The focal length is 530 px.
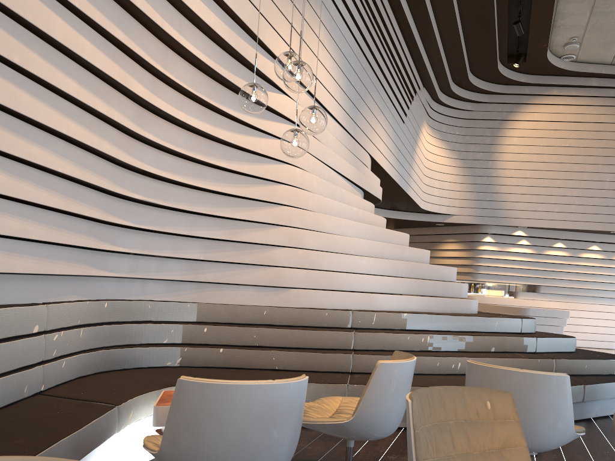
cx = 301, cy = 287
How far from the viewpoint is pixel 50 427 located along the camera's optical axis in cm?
250

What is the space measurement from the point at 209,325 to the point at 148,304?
53 cm

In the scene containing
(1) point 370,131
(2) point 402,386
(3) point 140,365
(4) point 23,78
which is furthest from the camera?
(1) point 370,131

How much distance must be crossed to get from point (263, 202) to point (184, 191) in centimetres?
76

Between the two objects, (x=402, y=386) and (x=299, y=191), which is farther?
(x=299, y=191)

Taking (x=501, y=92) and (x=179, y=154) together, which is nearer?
(x=179, y=154)

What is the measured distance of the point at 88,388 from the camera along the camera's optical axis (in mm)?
3367

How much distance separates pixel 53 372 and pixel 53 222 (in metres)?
0.95

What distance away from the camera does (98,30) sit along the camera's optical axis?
270 cm

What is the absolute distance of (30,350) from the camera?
297 centimetres

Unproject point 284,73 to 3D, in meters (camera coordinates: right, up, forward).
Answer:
(-0.09, 1.15, 2.85)

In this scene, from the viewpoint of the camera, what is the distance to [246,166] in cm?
428

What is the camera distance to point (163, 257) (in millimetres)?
4566

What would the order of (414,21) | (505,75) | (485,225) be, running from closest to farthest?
(414,21) < (505,75) < (485,225)

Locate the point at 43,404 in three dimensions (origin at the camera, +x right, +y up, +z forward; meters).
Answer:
(-1.41, -0.64, 2.89)

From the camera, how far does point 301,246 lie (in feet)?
15.7

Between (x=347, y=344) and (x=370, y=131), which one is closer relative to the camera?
(x=347, y=344)

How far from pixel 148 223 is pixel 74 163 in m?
1.00

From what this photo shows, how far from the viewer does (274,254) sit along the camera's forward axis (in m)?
4.63

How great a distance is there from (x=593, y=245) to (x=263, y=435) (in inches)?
493

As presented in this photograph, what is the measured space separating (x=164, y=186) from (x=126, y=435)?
5.71ft

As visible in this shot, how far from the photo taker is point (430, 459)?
198 centimetres

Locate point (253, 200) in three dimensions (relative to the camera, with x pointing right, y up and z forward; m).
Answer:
(-0.41, 0.75, 4.53)
